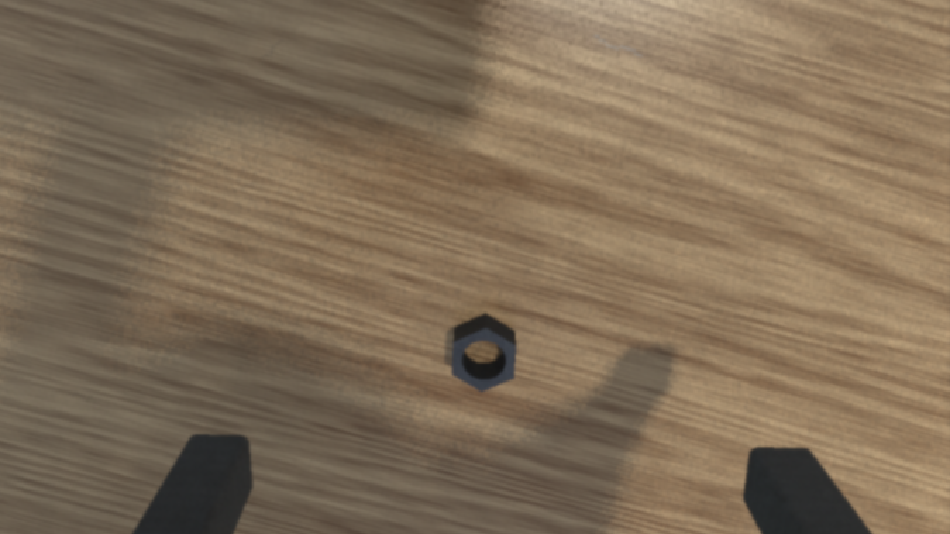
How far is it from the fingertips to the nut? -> 4.3 centimeters.
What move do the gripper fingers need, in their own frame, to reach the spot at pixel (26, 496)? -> Left 10.8 centimeters / down 4.8 centimeters / forward 4.8 centimeters.
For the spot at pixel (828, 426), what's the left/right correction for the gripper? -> Right 7.4 centimeters.
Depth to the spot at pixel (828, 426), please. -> 15.1 centimeters.
